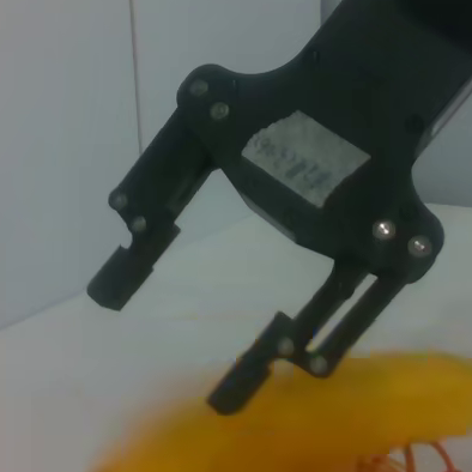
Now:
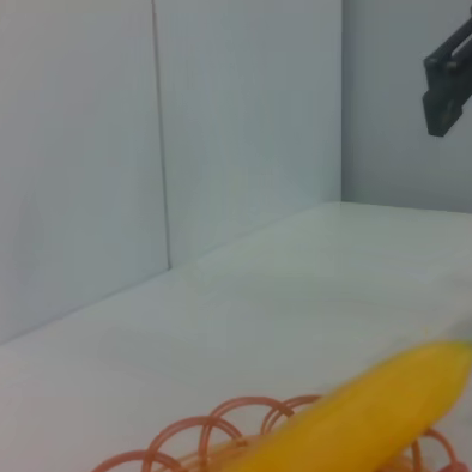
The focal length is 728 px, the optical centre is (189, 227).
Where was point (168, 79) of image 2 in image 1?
[146, 68]
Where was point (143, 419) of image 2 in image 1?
[123, 422]
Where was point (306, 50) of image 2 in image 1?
[285, 40]
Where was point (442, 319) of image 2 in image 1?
[425, 314]
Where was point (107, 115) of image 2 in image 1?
[83, 105]
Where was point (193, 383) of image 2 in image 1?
[174, 383]
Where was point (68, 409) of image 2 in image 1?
[45, 411]
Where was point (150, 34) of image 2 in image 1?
[127, 21]
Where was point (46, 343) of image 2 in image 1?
[21, 341]
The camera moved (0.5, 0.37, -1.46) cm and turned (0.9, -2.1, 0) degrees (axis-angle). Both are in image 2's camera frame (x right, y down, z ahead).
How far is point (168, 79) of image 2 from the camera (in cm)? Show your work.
In image 1: (146, 68)
Lens distortion: small
With the camera's turn undone = (146, 68) rotated by (-0.9, 2.1, 0) degrees = (173, 80)
Shift in x = 173 - 168 = 5 px, too small to triangulate
Depth by eye ≈ 64.8 cm
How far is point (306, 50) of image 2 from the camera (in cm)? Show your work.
In image 1: (285, 40)
Lens distortion: small
With the camera's turn undone = (285, 40) rotated by (-0.9, 2.1, 0) degrees = (312, 51)
Shift in x = 312 - 306 = 6 px, too small to triangulate
Depth by eye ≈ 83.9 cm
